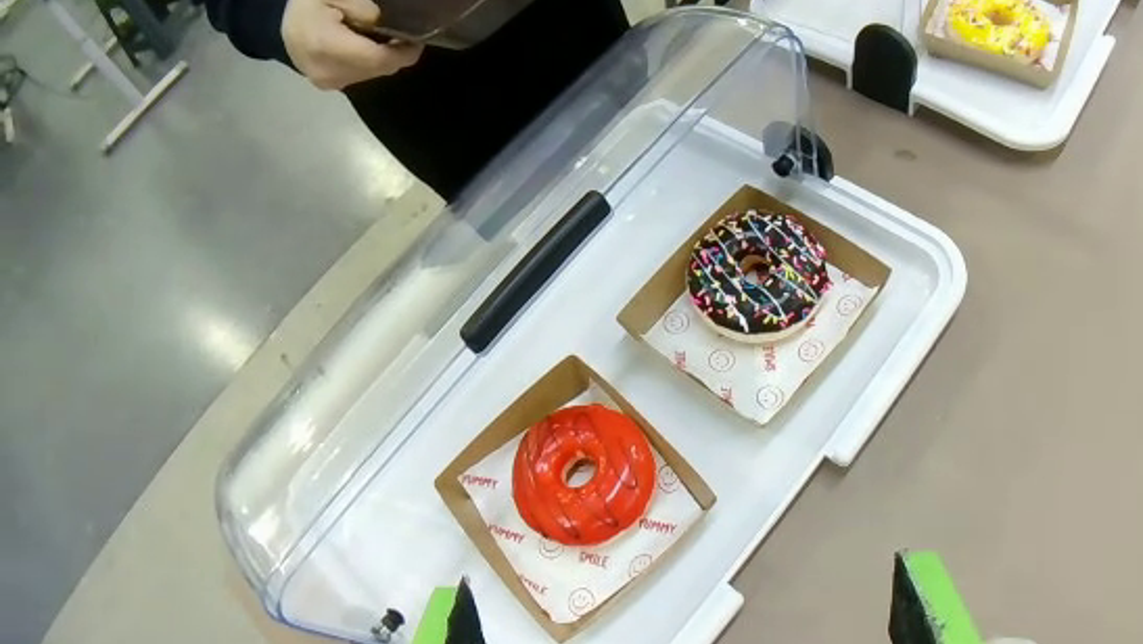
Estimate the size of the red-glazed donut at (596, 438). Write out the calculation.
Actual size ≈ 9.1 cm
Edges: (512, 475), (655, 475)
Apparent size = 655 − 512 = 143 px
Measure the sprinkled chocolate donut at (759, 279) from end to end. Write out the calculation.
Actual size ≈ 9.2 cm
Edges: (711, 322), (806, 227)
Apparent size = √((806 − 711)² + (322 − 227)²) = 134 px
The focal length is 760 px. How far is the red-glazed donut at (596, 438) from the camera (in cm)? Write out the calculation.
Depth = focal length × actual size ÷ apparent size = 760 × 9.1 ÷ 143 = 48.4 cm
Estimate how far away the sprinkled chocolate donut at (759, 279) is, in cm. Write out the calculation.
Depth = focal length × actual size ÷ apparent size = 760 × 9.2 ÷ 134 = 52.2 cm
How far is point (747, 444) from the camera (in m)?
0.481
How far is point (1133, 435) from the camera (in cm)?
44.1
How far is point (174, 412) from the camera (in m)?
1.758
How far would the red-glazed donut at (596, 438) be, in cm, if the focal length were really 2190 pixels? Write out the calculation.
Depth = focal length × actual size ÷ apparent size = 2190 × 9.1 ÷ 143 = 139.4 cm
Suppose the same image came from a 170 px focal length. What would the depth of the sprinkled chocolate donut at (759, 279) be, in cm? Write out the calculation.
Depth = focal length × actual size ÷ apparent size = 170 × 9.2 ÷ 134 = 11.7 cm
